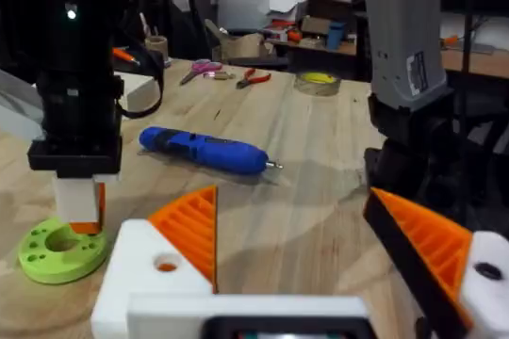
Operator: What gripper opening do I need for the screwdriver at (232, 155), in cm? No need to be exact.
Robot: 4 centimeters
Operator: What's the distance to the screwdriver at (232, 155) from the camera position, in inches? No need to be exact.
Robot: 19 inches
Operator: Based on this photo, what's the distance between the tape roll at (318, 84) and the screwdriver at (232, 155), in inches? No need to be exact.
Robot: 16 inches
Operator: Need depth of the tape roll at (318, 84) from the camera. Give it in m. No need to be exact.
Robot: 0.79 meters
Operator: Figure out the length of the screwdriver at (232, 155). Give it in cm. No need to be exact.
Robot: 23 centimeters
